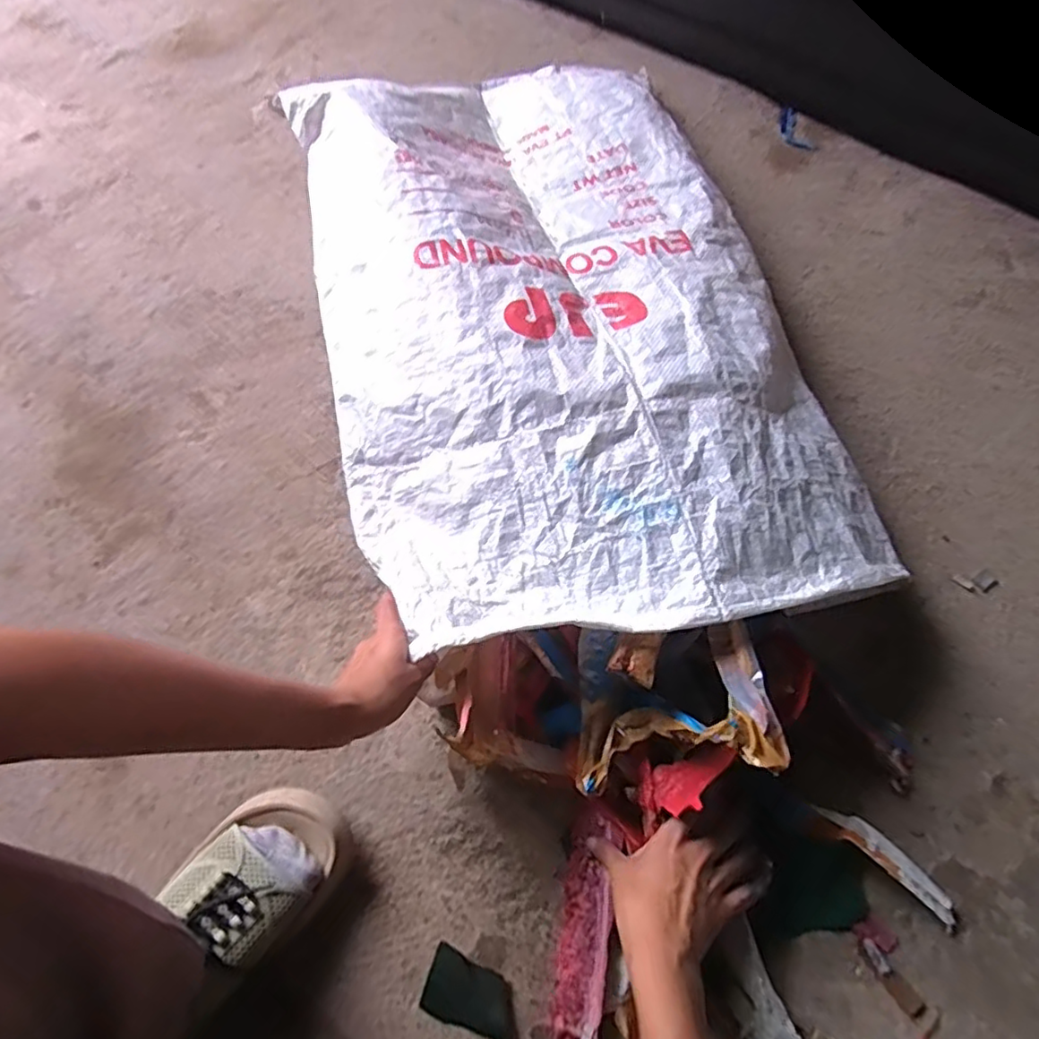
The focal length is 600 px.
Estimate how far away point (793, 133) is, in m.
0.85
